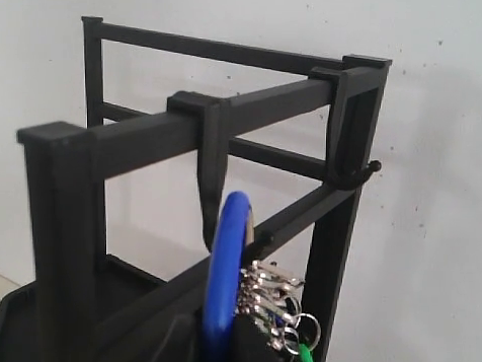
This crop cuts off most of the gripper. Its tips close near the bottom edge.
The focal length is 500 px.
In the wrist-mounted camera's frame, is an up or a down shift needed to point at the black hook at <209, 189>? Shift up.
How far laterally do the gripper fingers have to travel to be aligned with the black hook at <209, 189>? Report lengths in centimeters. 0.1 cm to the left.
Distance the end effector must still advance to draw even with the black hook at <209, 189>? Report lengths in centimeters. About 4.1 cm along the axis.
